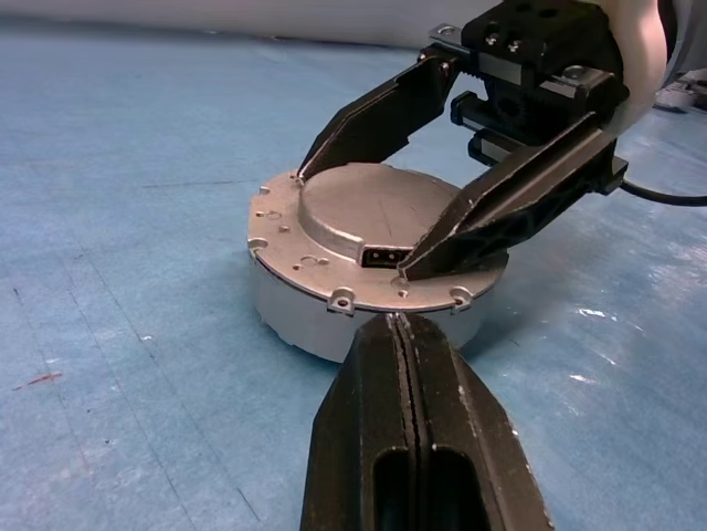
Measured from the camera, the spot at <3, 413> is 117 millimeters away.
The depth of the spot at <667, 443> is 150 millimeters.
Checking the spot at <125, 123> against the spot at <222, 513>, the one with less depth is the spot at <222, 513>.
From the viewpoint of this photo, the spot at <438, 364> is 74 millimeters away.
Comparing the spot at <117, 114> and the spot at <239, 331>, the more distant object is the spot at <117, 114>.
